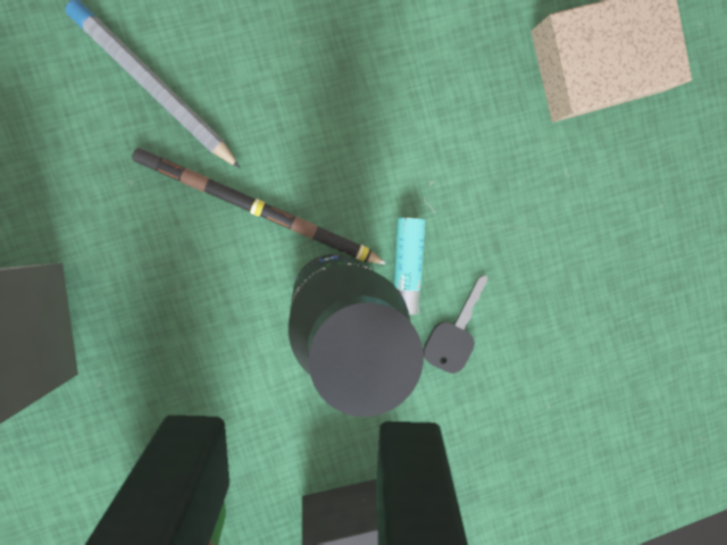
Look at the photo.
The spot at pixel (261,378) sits 0.16 metres from the gripper's fingertips.
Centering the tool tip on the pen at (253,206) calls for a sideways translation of 0.04 metres left.
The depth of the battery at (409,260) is 0.24 metres.
